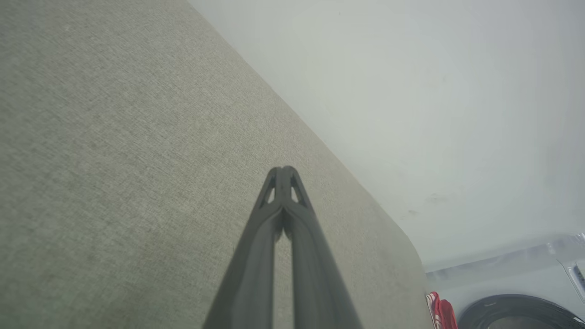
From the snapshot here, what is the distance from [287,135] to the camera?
1.187ft

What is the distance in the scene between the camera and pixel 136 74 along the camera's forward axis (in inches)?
8.02

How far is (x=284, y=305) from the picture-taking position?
0.676 feet

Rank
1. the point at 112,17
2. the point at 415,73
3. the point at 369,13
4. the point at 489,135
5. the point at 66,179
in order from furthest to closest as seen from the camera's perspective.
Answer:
1. the point at 489,135
2. the point at 415,73
3. the point at 369,13
4. the point at 112,17
5. the point at 66,179

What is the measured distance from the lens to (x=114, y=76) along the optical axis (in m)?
0.186

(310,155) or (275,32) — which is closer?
(310,155)

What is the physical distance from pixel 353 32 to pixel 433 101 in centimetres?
28.5

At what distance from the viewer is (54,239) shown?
0.116 m

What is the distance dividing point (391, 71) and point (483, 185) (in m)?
0.538

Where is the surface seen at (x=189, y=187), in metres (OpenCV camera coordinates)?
(-0.085, 0.027, 0.189)

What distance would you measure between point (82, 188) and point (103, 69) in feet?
0.353

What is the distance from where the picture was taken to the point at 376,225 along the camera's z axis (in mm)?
458

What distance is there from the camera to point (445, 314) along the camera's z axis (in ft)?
1.573

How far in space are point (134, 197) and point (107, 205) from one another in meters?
0.016

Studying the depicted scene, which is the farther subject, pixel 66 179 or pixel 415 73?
pixel 415 73

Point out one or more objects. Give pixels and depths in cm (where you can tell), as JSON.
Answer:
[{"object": "white machine", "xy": [516, 313]}, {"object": "garment", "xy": [439, 310], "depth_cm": 48.8}]

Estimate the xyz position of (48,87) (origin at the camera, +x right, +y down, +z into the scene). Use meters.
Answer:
(-0.167, -0.047, 0.146)

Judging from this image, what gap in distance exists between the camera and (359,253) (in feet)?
1.127
